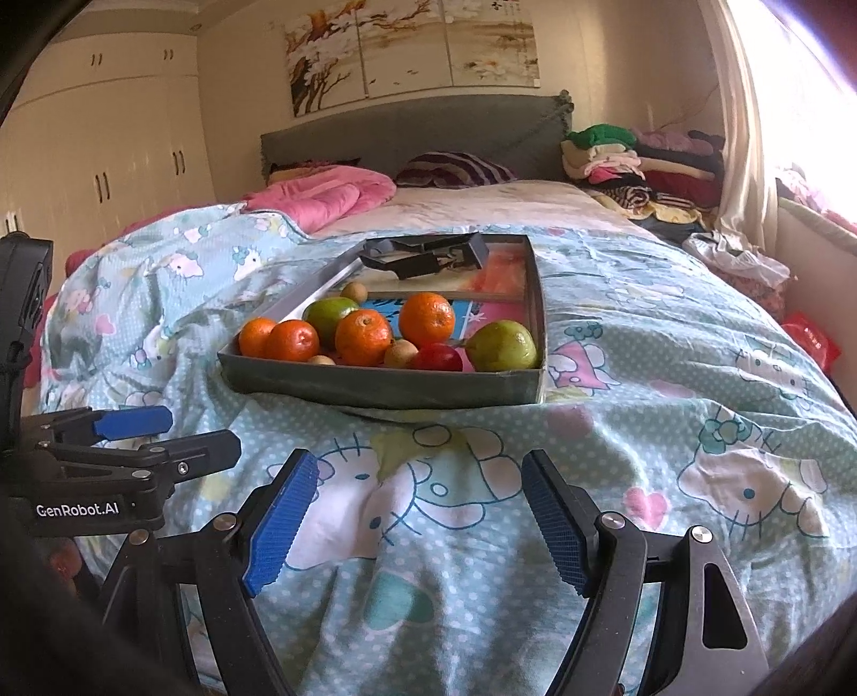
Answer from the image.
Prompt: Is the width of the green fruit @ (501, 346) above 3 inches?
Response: no

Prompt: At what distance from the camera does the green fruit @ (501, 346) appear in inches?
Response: Roughly 6.5 inches from the viewpoint.

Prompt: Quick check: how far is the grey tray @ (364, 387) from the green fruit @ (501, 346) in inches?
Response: Best guess: 3.1 inches.

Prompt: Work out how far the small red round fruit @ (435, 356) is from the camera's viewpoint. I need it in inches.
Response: About 7.6 inches.

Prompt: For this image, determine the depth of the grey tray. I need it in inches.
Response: Close to 7.2 inches.

